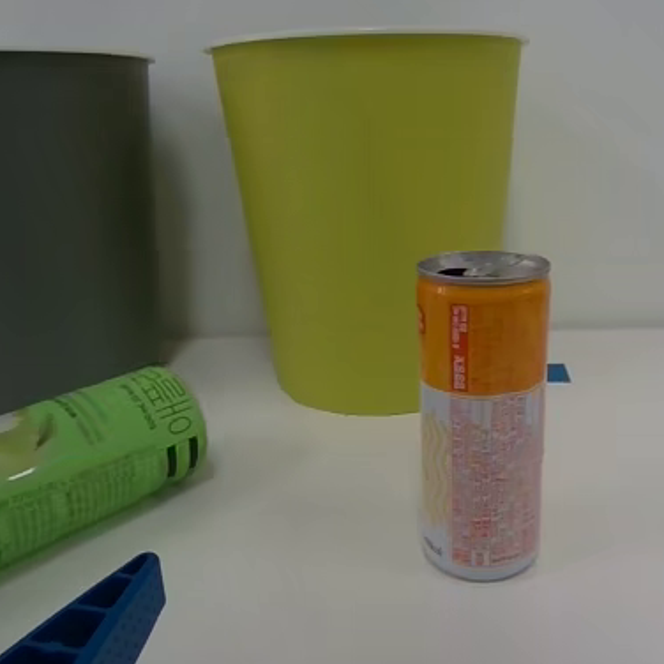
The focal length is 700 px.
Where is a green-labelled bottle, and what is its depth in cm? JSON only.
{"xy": [85, 460], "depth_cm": 31.5}
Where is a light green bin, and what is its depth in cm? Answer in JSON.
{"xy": [366, 214], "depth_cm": 39.9}
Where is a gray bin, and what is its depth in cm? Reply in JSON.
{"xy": [71, 225], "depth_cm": 43.5}
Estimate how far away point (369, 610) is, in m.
0.282
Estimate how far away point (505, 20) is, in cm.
52.7
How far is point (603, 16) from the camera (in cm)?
52.6
